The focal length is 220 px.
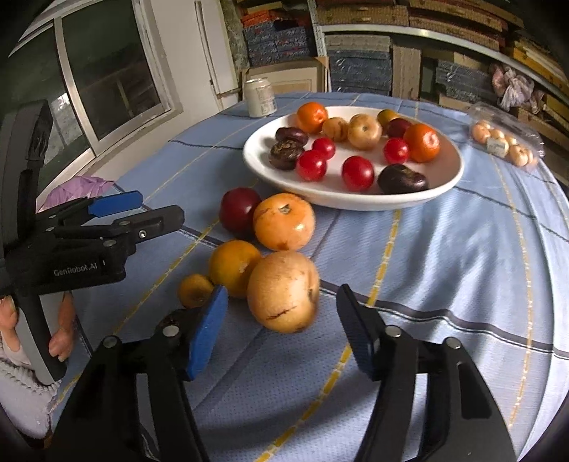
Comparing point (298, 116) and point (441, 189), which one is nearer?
point (441, 189)

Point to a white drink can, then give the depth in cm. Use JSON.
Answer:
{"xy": [260, 97], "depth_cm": 39.9}

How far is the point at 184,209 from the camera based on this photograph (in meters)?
0.24

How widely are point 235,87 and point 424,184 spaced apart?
1650 millimetres

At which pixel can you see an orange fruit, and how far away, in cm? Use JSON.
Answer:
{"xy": [285, 221], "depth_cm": 14.5}

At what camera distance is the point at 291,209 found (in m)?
0.15

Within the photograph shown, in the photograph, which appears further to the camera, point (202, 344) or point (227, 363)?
point (227, 363)

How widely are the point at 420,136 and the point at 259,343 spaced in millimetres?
248

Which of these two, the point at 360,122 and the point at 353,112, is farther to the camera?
the point at 353,112

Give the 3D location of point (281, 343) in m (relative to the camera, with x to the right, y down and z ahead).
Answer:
(0.000, 0.066, 0.120)

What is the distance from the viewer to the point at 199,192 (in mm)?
256

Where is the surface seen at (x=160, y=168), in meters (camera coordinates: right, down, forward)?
(-0.220, -0.119, 0.341)

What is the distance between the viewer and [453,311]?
0.10 m

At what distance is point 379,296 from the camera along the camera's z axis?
0.13m

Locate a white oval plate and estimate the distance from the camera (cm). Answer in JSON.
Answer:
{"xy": [256, 164], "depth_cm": 21.3}

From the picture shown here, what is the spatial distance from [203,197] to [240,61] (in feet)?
5.29

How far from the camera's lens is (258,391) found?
10.0 centimetres

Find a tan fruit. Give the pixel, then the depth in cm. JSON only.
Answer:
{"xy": [283, 290], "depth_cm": 10.3}

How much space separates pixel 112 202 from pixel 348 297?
213 millimetres

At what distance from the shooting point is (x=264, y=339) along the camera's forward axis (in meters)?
0.12

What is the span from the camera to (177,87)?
1.03 metres

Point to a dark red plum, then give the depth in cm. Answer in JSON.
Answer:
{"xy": [239, 210], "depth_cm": 16.4}
